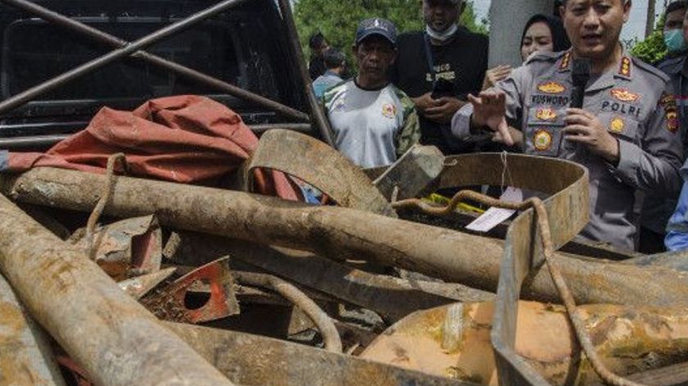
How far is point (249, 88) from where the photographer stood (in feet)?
12.3

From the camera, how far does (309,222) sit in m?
1.97

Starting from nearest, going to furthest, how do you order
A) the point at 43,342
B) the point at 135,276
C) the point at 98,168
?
the point at 43,342
the point at 135,276
the point at 98,168

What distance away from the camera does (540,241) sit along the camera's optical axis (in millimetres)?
1588

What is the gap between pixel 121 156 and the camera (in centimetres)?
244

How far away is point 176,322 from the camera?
1667 millimetres

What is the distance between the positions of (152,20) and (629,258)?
8.04 ft

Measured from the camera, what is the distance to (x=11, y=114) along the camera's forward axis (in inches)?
128

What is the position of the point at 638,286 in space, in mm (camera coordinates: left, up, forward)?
(-650, -207, 1677)

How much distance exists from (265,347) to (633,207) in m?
2.05

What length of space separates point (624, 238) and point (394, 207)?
1.08m

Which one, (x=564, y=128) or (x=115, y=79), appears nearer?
(x=564, y=128)

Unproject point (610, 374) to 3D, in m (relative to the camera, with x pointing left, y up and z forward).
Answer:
(-0.42, -0.29, 1.19)

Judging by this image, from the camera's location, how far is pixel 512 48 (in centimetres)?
539

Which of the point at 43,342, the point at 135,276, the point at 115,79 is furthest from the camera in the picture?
the point at 115,79

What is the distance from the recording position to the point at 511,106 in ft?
10.7

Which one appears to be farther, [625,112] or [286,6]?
[286,6]

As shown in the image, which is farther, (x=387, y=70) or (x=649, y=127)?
(x=387, y=70)

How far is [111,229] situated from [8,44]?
173 cm

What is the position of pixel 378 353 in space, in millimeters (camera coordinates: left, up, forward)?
(-69, -318, 1491)

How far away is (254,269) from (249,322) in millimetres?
160

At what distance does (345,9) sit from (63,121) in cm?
2822

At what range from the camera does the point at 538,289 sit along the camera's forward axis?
65.6 inches
